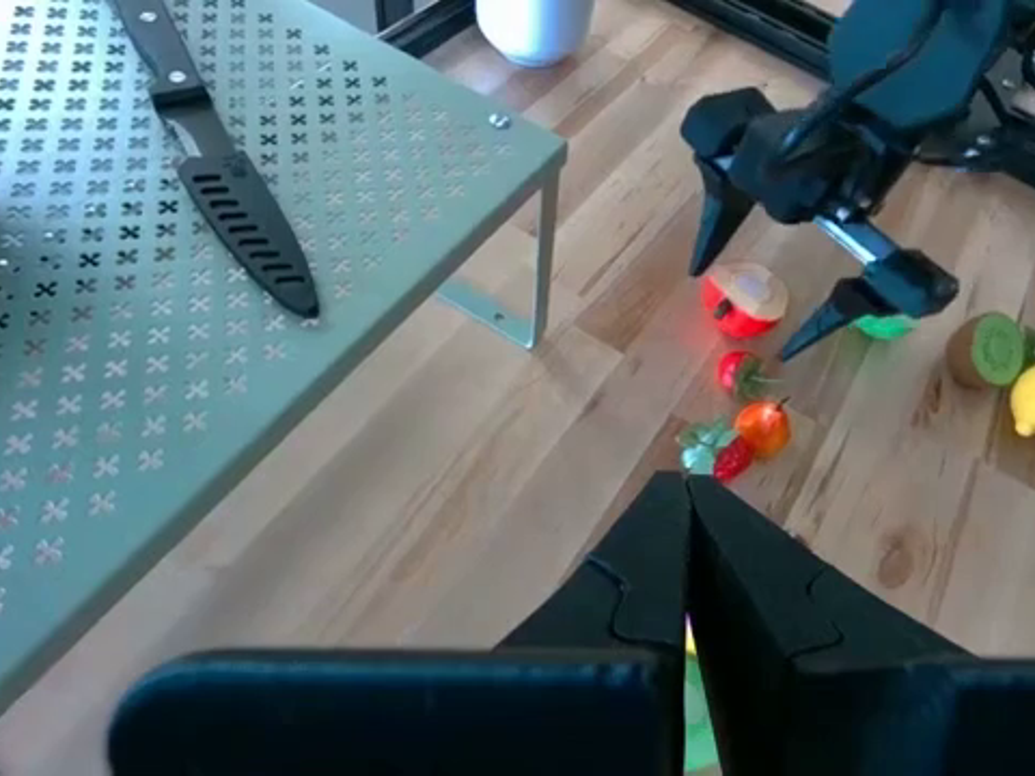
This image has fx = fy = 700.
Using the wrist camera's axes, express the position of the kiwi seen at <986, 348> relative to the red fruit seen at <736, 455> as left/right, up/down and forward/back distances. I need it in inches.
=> right 6.8, up 2.5, forward 2.5
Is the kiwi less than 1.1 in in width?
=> no
